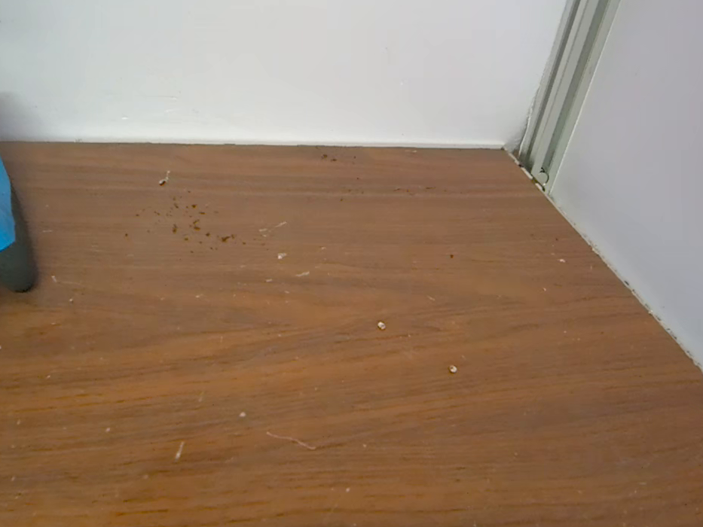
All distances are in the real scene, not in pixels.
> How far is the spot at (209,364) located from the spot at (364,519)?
10.5 cm
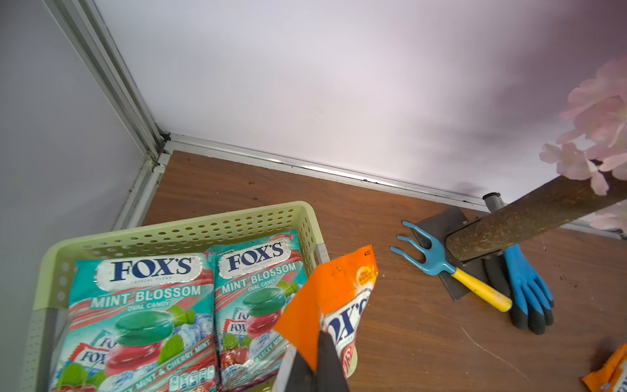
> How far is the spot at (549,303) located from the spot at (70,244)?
74.2 cm
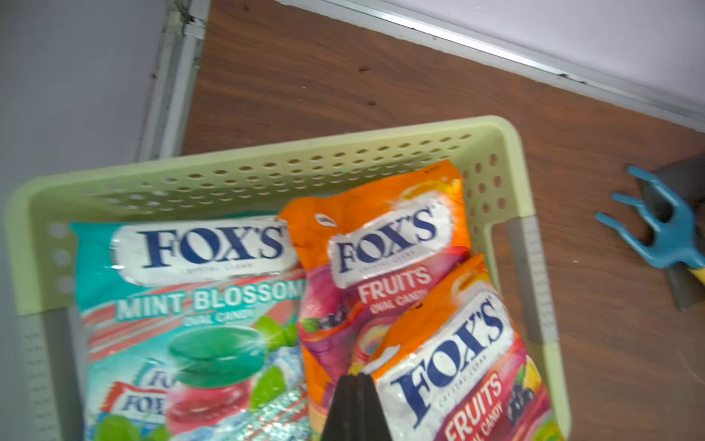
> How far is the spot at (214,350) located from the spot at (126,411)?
5.0 cm
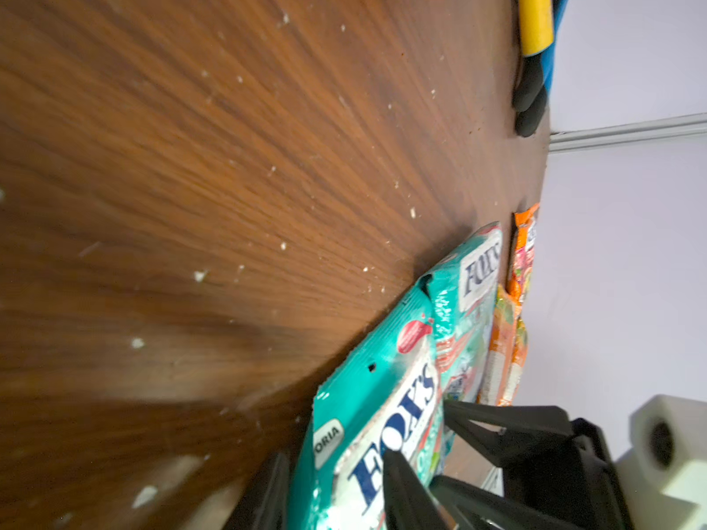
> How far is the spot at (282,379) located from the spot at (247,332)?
2.4 cm
